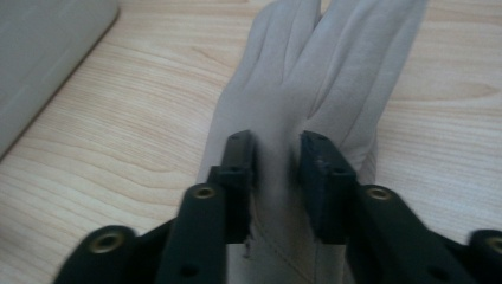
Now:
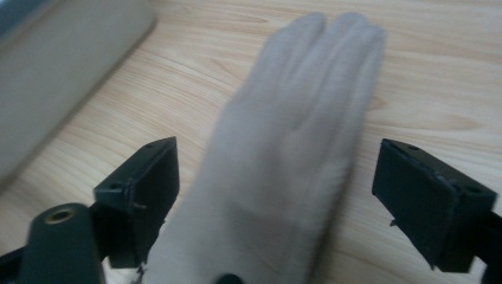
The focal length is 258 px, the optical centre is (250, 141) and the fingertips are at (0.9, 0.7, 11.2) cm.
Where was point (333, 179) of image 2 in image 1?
[357, 165]
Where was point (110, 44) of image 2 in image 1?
[68, 38]
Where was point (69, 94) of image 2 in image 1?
[21, 100]
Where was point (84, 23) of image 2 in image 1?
[31, 12]
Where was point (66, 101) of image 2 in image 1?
[19, 109]
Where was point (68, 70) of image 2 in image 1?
[16, 71]
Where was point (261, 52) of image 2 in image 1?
[248, 34]
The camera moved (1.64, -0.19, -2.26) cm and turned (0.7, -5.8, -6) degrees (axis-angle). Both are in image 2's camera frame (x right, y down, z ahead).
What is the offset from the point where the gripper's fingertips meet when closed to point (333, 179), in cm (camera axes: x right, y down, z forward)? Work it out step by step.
Match in image 1: (357, 165)
Lens distortion: small
With the camera's turn undone = (357, 165) rotated by (-0.7, 5.8, 6) degrees = (386, 182)
Shift in x = 386 - 333 = 53 px
Pixels from centre = 386 - 250 = 136 px
Depth = (focal length * move right - pixels from centre * move ahead) / shift = (258 * 1.64 - 136 * (-2.26)) / 53 = (423.12 - (-307.36)) / 53 = 730.48 / 53 = 13.8 cm
Right of the camera = (x - centre x) * depth / focal length = (333 - 250) * 13.8 / 258 = 4.4 cm
Down from the camera = (y - centre y) * depth / focal length = (179 - 141) * 13.8 / 258 = 2.0 cm
Offset = (right, down, depth) - fingertips = (4.4, 2.0, 13.8) - (0.9, 0.7, 11.2) = (3.5, 1.3, 2.6) cm
Between the fingers? no
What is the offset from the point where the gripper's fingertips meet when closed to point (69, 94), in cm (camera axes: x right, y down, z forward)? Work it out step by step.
Match in image 1: (21, 100)
Lens distortion: small
With the camera's turn undone = (21, 100) rotated by (-0.7, 5.8, 6) degrees = (69, 86)
Shift in y = 86 - 94 = -8 px, too small to triangulate
Estimated depth: about 21.8 cm
Right of the camera: about -15.5 cm
Down from the camera: about -4.1 cm
Offset = (right, down, depth) - fingertips = (-15.5, -4.1, 21.8) - (0.9, 0.7, 11.2) = (-16.4, -4.8, 10.6) cm
Between the fingers? no
